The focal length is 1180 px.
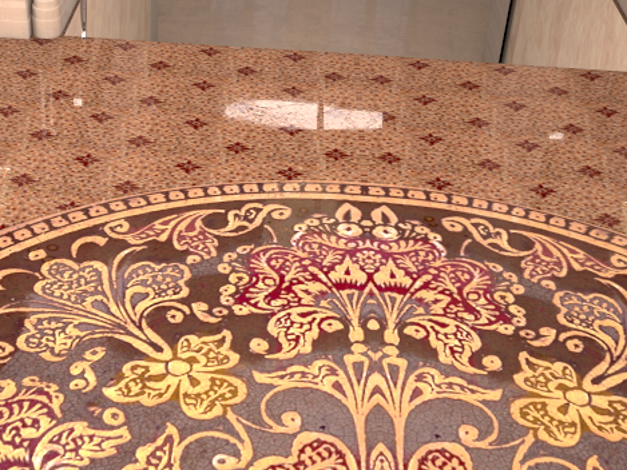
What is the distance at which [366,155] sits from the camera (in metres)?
6.85

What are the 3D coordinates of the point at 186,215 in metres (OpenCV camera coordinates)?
(-0.66, -0.10, 6.14)

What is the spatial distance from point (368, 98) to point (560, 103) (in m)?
1.22

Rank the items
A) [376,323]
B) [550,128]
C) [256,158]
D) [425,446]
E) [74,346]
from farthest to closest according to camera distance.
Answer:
[550,128], [256,158], [376,323], [74,346], [425,446]

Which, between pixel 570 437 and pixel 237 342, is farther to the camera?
pixel 237 342

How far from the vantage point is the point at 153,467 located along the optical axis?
450cm

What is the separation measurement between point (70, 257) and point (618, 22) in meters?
5.14

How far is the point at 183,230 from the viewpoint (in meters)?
6.01

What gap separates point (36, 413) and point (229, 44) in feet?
37.6

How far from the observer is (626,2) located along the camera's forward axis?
9.09 metres

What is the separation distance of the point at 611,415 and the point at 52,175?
318cm

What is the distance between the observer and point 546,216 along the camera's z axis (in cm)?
642

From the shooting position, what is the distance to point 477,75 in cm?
793

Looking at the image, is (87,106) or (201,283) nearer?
(201,283)

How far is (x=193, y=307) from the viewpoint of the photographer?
543cm

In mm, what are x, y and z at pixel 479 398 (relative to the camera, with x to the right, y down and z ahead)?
(701, 699, 5049)

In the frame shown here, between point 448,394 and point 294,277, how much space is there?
1.06 metres

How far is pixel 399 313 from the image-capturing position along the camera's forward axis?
5.54 meters

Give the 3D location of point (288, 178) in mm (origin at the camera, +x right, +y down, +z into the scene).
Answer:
(-144, -311, 6546)

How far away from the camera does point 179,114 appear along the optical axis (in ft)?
23.4

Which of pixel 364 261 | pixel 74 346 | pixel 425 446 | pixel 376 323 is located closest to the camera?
pixel 425 446

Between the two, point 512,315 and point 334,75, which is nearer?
point 512,315

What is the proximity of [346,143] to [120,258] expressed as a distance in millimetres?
1787
